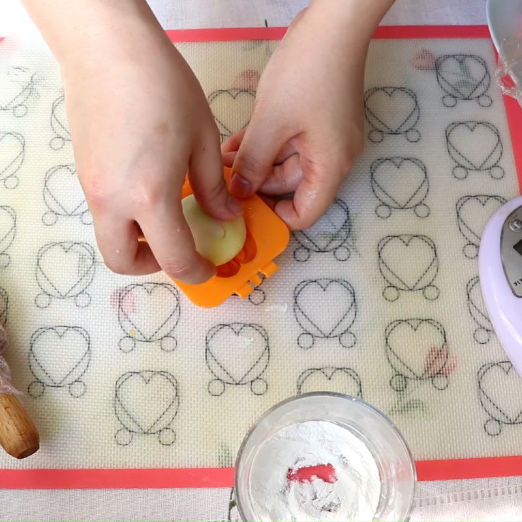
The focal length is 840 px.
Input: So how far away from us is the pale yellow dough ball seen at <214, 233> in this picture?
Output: The depth at the pale yellow dough ball seen at <214, 233> is 483 mm.
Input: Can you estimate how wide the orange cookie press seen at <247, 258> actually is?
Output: To fit around the orange cookie press seen at <247, 258>, the fingers should spread 70 mm.
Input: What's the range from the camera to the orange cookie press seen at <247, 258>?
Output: The orange cookie press seen at <247, 258> has a depth from the camera of 512 mm.
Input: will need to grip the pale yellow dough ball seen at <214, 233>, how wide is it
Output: For the pale yellow dough ball seen at <214, 233>, the width is 43 mm.
